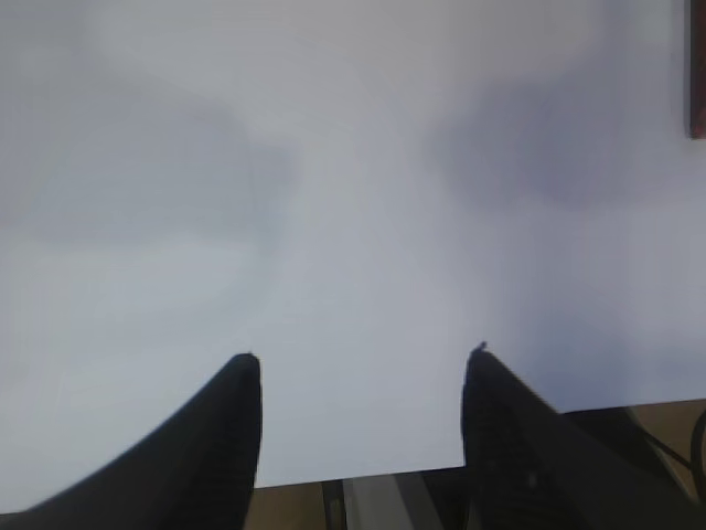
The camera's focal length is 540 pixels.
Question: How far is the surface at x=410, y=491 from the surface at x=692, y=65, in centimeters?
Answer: 50.8 cm

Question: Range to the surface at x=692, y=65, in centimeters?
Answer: 27.3 cm

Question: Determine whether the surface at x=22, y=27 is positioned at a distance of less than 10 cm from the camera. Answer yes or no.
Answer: no

